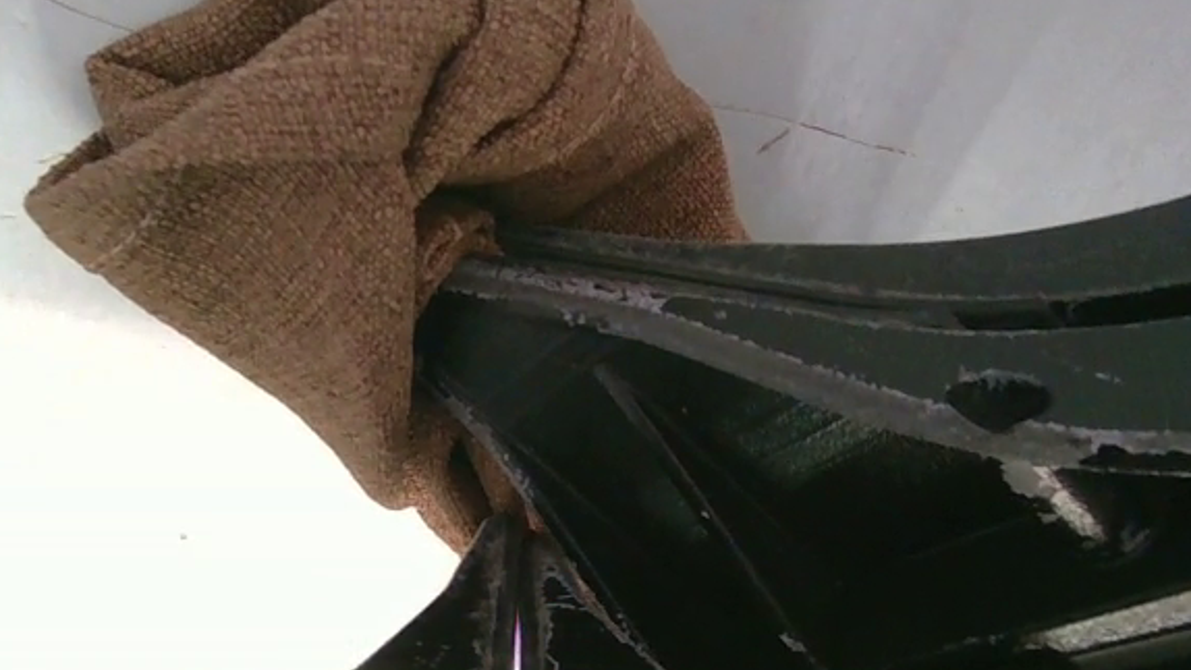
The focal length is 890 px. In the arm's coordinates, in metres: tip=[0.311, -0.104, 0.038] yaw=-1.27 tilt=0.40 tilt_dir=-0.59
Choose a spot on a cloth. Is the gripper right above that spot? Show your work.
Cloth: pixel (413, 88)
Spot straight below the gripper: (476, 449)
Error right in the image ≈ -0.013 m
Error up in the image ≈ 0.076 m
Image right, in the arm's axes = (cos(yaw), sin(yaw)) = (cos(-1.27), sin(-1.27)) = (0.296, -0.955)
Image up, in the arm's axes = (-sin(yaw), cos(yaw)) = (0.955, 0.296)
Move = error right × image right + error up × image up = -0.013 × (0.296, -0.955) + 0.076 × (0.955, 0.296) = (0.069, 0.035) m
Goal = tip + move = (0.311, -0.104) + (0.069, 0.035) = (0.380, -0.069) m
Distance to move = √(0.069² + 0.035²) = 0.077 m
Lined up (within 0.02 m)? 0.077 ≥ 0.02, so no
